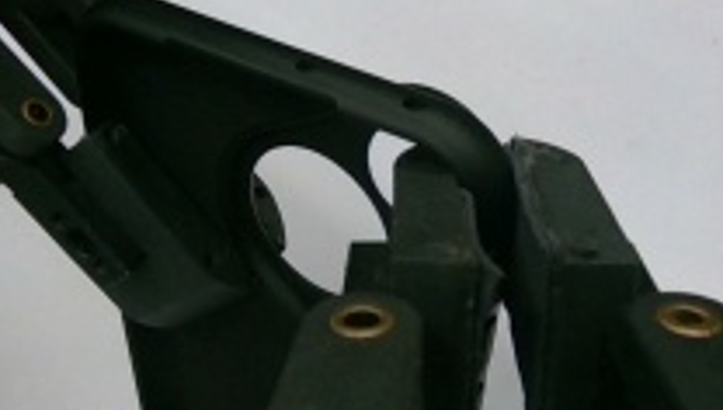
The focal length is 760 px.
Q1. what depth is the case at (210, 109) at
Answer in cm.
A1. 12.3 cm.

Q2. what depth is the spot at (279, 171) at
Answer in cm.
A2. 35.2 cm.

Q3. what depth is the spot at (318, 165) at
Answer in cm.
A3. 35.2 cm.

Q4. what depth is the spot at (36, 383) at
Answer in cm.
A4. 29.4 cm.

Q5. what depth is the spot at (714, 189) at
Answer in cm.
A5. 31.9 cm.

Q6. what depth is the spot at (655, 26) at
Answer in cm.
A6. 39.4 cm.

